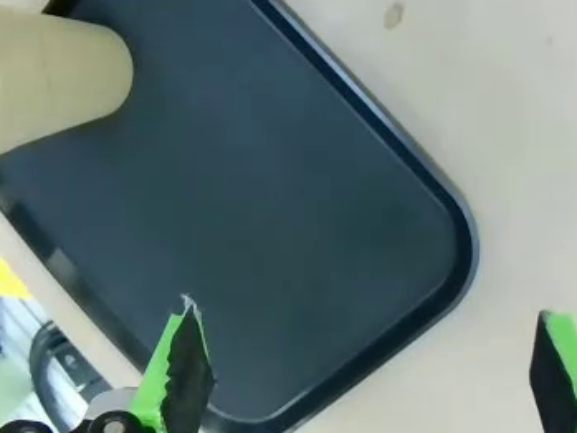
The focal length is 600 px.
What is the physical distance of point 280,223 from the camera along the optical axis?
0.40 metres

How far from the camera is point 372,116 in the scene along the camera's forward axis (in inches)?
14.02

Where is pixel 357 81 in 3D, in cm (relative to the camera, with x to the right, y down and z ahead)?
(4.2, -8.2, 35.8)

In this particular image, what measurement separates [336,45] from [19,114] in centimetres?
19.6

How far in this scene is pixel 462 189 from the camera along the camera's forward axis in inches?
14.45

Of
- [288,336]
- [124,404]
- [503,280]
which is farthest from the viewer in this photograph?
[288,336]

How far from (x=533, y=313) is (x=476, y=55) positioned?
175mm

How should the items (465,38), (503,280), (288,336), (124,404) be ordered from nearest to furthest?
(124,404)
(465,38)
(503,280)
(288,336)

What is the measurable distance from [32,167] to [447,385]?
1.131 ft

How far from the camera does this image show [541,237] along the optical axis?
0.36 metres

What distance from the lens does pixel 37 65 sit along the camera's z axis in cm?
27.5

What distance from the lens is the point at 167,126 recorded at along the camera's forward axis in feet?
1.30

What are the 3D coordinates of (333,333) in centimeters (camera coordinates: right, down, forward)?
(2.9, 8.0, 40.6)

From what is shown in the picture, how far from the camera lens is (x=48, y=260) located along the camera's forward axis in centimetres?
43.6

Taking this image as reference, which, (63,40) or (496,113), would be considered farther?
(496,113)

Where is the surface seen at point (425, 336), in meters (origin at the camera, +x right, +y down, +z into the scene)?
(0.092, 0.083, 0.397)

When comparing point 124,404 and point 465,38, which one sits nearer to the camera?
point 124,404

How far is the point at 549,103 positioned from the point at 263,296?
0.749ft

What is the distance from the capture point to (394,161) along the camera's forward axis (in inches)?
14.48

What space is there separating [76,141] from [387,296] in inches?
9.64

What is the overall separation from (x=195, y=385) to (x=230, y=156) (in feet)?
0.90

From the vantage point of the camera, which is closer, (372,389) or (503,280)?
(503,280)

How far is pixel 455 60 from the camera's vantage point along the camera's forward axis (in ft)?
1.14
